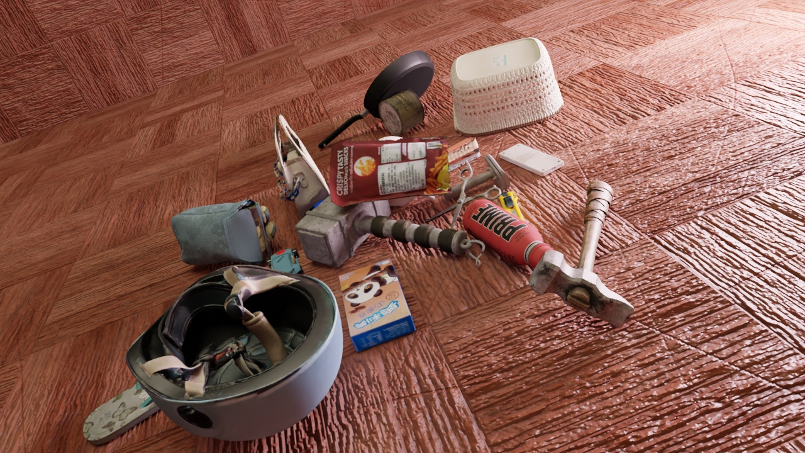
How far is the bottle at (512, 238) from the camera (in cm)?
85.8
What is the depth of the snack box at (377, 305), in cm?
84.2
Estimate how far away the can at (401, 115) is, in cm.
139.2
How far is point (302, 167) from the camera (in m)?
1.121
